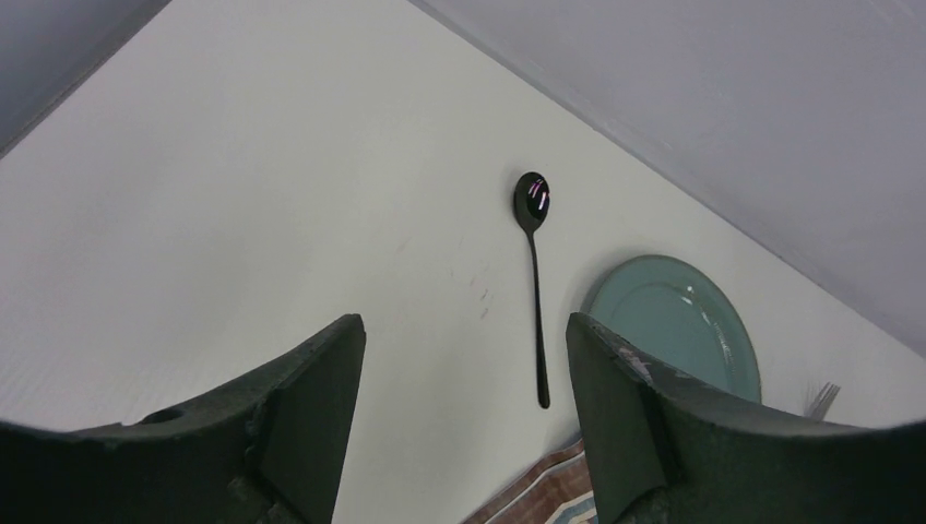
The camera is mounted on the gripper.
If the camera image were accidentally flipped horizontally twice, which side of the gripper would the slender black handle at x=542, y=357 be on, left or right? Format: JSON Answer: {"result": "right"}
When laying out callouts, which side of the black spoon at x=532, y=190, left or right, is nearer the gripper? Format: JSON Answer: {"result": "left"}
